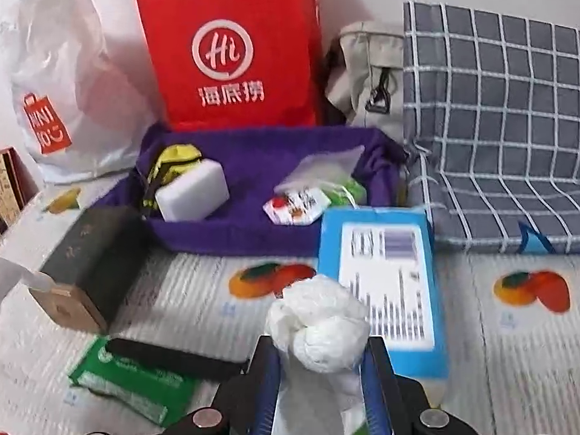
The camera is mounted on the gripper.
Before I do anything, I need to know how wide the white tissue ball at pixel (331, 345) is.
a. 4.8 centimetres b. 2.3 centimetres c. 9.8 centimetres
b
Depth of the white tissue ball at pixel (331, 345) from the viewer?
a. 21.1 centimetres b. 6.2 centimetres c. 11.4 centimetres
c
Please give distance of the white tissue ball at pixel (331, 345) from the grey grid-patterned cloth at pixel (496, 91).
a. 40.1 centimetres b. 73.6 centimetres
a
